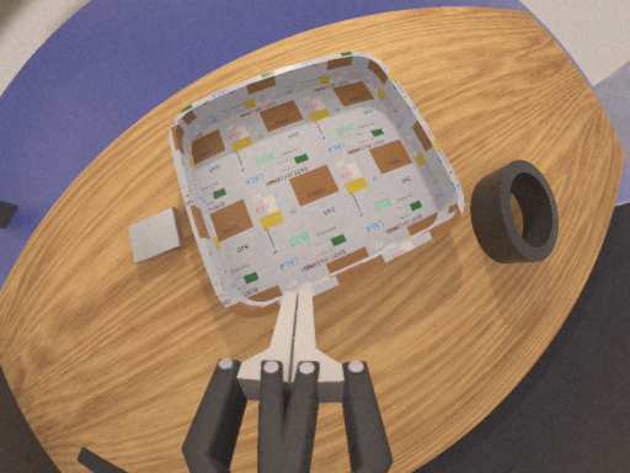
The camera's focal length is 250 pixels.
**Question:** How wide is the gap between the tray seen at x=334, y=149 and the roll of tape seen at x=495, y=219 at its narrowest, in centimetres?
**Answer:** 3.9

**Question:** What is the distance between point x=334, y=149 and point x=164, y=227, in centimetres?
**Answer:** 17.0

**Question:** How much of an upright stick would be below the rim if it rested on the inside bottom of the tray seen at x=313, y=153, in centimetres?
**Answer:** 3.5

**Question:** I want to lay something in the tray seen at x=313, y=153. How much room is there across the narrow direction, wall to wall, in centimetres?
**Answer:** 17.7

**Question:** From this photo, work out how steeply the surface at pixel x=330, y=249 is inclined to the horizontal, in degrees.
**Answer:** 0

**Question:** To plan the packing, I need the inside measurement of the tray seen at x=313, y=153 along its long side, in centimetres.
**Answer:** 19.7

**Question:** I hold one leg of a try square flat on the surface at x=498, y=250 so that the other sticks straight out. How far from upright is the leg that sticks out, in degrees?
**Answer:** 90

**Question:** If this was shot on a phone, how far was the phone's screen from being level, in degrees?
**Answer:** 7

